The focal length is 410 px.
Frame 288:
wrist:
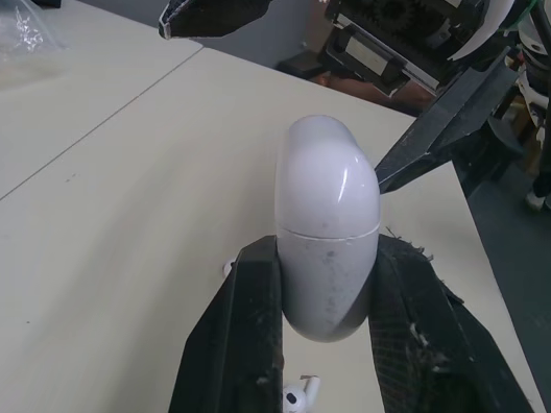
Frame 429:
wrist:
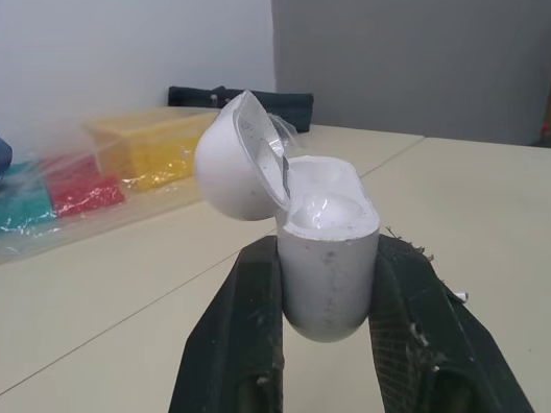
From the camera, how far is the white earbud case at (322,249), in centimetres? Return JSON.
{"value_cm": 7.2}
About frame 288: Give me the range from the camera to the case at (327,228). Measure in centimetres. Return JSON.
{"value_cm": 7.3}
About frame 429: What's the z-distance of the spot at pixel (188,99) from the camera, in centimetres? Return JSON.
{"value_cm": 70.1}
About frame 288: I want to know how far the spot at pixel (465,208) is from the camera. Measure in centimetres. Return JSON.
{"value_cm": 45.2}
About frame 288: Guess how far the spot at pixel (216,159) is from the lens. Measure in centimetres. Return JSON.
{"value_cm": 39.3}
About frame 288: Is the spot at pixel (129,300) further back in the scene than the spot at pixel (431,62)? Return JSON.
{"value": true}
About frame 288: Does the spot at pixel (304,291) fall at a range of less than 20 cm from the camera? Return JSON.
{"value": true}
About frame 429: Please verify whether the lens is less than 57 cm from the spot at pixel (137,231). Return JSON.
{"value": true}
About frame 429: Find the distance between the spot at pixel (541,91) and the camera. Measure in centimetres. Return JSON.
{"value_cm": 79.5}
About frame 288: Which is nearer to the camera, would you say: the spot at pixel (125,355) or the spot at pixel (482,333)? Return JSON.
{"value": "spot at pixel (482,333)"}
